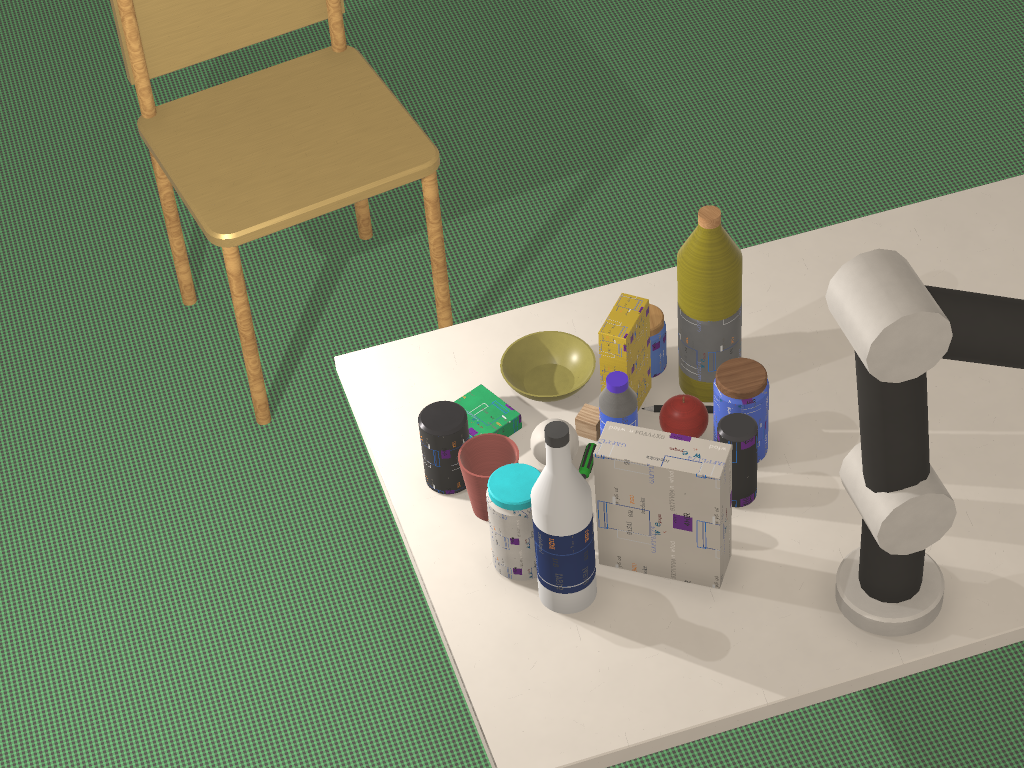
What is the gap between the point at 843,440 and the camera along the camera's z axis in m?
3.13

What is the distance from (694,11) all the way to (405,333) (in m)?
1.18

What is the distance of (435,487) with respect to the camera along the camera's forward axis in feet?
10.15

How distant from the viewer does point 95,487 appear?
411.0cm

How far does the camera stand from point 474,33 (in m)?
5.04

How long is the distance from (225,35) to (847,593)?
5.854 feet

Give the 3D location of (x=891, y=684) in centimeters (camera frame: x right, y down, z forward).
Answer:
(61.4, 48.6, 368.2)

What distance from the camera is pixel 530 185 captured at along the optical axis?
15.246 ft

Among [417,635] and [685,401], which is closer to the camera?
[685,401]

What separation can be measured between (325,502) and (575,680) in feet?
4.17

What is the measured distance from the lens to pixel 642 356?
10.312 feet

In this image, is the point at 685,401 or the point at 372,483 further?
the point at 372,483

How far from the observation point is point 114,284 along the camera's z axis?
177.45 inches

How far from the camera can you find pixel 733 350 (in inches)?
123.66

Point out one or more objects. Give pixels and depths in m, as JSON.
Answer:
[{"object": "box", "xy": [627, 344], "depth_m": 3.063}, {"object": "bowl", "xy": [548, 365], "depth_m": 3.262}]

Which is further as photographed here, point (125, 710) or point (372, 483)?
point (372, 483)

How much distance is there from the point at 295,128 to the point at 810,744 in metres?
1.42

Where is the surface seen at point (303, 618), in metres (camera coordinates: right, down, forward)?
(-0.354, 0.398, 3.859)
